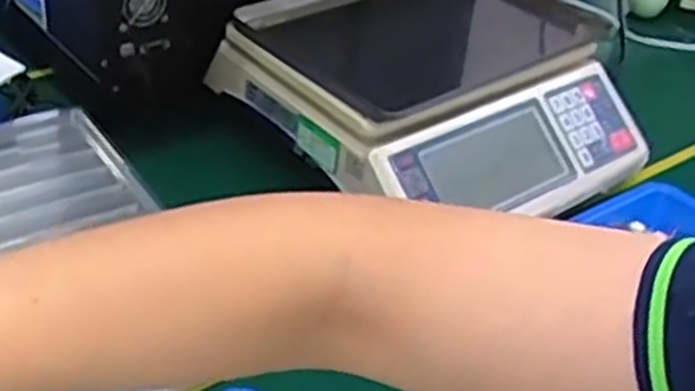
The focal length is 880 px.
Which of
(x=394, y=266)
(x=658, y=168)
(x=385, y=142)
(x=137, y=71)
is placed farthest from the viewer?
(x=658, y=168)

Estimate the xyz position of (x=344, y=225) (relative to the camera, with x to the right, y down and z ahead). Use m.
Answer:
(-0.001, 0.011, 0.318)

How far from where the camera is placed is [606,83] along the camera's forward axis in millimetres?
782

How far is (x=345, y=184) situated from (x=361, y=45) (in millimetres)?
189

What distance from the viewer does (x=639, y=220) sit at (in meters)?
0.739

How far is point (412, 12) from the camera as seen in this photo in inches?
33.06

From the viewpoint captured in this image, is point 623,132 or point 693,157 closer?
point 623,132

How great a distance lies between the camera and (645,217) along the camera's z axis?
0.738 metres

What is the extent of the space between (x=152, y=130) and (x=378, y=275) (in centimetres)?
51.3

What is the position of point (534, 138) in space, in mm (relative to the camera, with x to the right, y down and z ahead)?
(151, -46, 724)

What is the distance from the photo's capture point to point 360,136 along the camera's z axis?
655 millimetres

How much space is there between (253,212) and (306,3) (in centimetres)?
49.0

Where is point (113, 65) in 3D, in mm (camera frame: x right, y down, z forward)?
(-202, -112, 752)

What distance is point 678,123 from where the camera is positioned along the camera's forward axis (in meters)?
0.958

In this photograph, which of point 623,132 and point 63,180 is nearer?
point 63,180

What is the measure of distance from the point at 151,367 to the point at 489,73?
2.046 ft

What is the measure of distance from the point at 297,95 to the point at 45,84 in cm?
29.0

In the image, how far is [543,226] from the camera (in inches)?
12.37

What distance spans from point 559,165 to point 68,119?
410mm

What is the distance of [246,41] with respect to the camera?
28.94 inches

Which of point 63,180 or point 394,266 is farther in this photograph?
point 63,180

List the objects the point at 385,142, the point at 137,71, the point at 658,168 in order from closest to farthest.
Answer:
the point at 385,142
the point at 137,71
the point at 658,168

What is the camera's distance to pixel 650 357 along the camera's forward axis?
0.869ft
